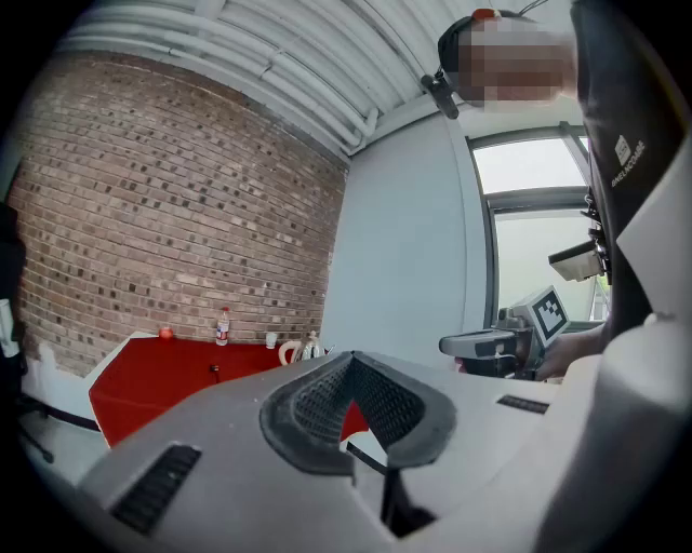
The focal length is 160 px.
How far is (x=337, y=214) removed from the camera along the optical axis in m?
1.477

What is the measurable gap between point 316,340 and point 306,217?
3.102 feet

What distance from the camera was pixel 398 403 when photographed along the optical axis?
0.216 feet

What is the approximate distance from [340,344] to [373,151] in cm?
177.1

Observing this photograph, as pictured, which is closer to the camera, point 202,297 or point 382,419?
point 382,419

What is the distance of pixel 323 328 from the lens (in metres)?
1.307

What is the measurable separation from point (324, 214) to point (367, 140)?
814 mm

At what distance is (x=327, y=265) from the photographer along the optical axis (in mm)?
1393

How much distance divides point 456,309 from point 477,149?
1339mm

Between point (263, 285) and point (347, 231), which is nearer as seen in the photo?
point (263, 285)

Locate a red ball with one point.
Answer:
(165,334)

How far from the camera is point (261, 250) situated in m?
0.998

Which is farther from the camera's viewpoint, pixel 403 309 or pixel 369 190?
pixel 369 190

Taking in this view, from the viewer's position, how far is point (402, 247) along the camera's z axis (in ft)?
3.209

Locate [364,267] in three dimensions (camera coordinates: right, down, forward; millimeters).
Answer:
(116, -41, 1156)

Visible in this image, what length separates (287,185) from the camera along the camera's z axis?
110.8 centimetres

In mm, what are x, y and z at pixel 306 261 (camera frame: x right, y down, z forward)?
(-328, -87, 1251)

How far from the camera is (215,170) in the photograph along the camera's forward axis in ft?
2.440
